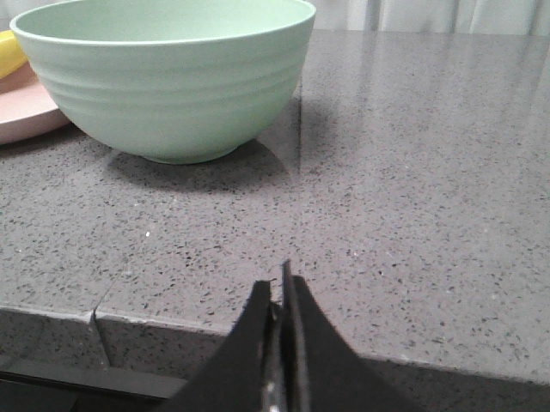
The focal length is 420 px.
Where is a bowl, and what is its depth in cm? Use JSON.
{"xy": [168, 81], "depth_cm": 22.3}
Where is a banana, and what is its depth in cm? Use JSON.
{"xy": [12, 56], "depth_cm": 42.2}
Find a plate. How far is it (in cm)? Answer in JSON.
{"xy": [21, 119], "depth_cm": 31.1}
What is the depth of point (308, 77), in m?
0.482
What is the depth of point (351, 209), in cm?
25.5
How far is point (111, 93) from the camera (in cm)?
22.7
